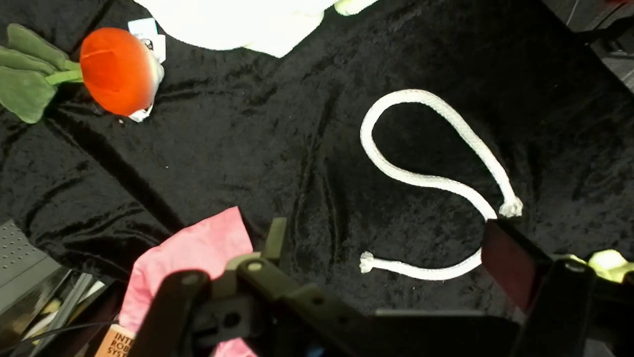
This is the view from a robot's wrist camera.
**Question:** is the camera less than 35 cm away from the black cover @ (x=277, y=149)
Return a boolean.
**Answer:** False

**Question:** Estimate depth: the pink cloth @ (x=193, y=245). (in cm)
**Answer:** About 45.3 cm

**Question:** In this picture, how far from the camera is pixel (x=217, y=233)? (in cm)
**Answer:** About 45.7 cm

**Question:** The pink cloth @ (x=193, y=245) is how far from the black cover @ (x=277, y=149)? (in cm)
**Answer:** About 16.0 cm

